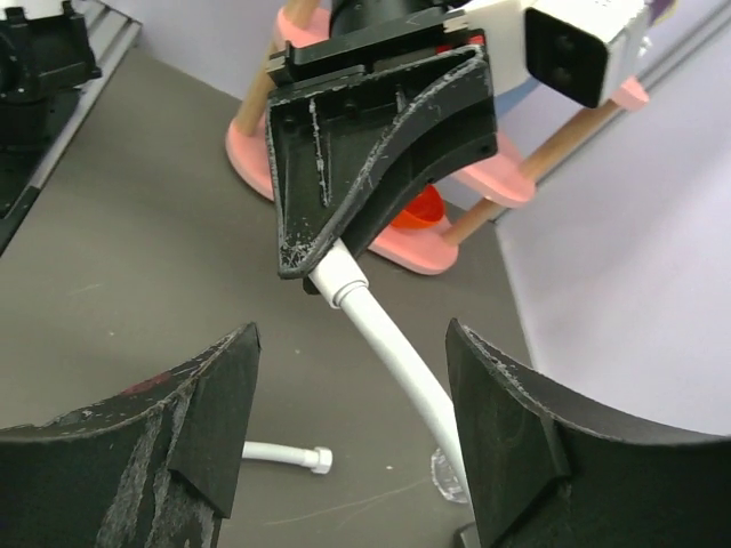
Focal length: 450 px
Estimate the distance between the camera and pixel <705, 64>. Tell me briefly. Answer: 68.1 centimetres from the camera.
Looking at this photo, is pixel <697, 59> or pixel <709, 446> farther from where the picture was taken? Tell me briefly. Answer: Pixel <697, 59>, by depth.
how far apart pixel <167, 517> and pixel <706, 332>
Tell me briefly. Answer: About 68.0 centimetres.
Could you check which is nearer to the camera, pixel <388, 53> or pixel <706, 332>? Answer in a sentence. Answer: The nearer one is pixel <388, 53>.
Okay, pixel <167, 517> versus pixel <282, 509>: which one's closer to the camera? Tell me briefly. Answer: Closer: pixel <167, 517>
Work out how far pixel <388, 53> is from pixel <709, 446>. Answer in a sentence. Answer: I get 19.7 centimetres.
